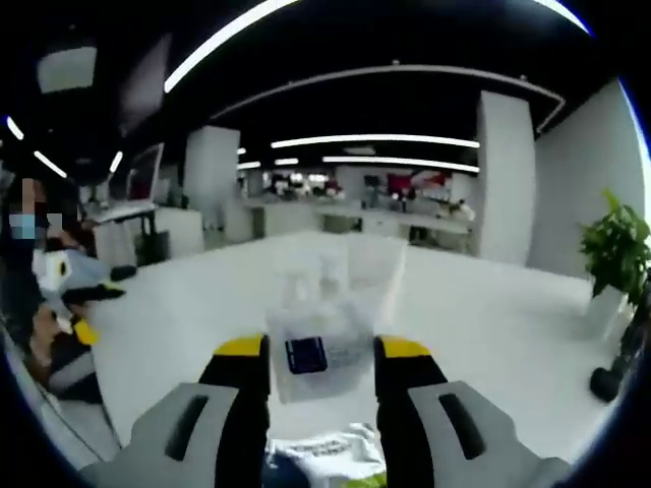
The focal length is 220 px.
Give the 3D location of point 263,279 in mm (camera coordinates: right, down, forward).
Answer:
(-155, 95, 544)

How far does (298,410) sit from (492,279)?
744mm

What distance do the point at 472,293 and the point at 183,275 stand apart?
808 mm

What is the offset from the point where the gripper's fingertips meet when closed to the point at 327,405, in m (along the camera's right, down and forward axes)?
(-0.007, 0.130, 0.068)

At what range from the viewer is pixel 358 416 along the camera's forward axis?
0.18 meters

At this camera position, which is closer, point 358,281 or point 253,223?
point 358,281

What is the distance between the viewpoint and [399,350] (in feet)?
0.30

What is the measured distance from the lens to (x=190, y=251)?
1.89 m

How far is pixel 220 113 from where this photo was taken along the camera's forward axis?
3357 millimetres

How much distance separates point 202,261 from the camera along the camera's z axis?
2.070 ft

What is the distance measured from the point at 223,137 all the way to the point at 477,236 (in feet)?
16.94

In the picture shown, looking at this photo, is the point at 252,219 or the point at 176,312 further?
the point at 252,219

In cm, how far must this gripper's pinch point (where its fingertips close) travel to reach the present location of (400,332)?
26.7

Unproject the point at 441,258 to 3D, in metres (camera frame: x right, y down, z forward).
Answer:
(0.500, 0.068, 0.816)

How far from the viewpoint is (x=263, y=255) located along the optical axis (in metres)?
0.75

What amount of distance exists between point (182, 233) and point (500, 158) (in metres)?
3.54

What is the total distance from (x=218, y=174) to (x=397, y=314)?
4794 mm

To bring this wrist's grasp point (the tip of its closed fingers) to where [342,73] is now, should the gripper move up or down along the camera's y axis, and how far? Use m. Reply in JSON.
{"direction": "up", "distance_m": 2.238}

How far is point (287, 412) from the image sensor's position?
181mm

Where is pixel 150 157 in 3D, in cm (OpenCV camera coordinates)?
(-68.2, -33.7, 59.5)

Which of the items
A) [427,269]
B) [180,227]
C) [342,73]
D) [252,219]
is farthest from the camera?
[252,219]

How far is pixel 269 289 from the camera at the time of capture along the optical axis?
0.49 metres

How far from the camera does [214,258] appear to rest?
2.196 feet

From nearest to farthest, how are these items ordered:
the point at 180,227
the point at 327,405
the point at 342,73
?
the point at 327,405 → the point at 180,227 → the point at 342,73

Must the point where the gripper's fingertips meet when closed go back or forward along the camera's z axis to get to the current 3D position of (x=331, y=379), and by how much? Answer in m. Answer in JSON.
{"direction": "back", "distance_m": 0.023}

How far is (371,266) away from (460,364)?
9.17 inches

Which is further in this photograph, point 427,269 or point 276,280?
point 427,269
